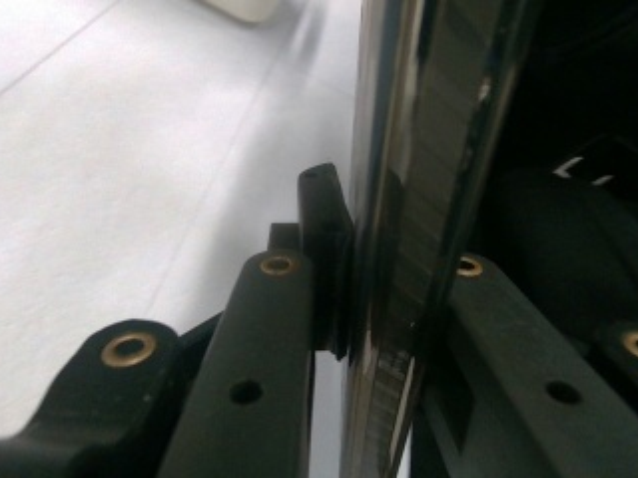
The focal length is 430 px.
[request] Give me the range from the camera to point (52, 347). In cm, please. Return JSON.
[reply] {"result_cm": 13.3}
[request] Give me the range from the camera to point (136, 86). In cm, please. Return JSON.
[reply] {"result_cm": 21.1}
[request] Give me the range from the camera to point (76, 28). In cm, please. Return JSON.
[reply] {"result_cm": 21.7}
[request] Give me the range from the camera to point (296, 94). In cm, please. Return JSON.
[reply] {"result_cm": 26.3}
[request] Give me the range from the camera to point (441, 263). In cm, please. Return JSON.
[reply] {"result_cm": 6.3}
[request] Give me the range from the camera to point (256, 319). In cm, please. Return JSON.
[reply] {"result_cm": 6.6}
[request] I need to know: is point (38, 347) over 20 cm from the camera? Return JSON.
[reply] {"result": false}
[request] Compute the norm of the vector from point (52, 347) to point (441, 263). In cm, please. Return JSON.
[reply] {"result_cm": 12.6}
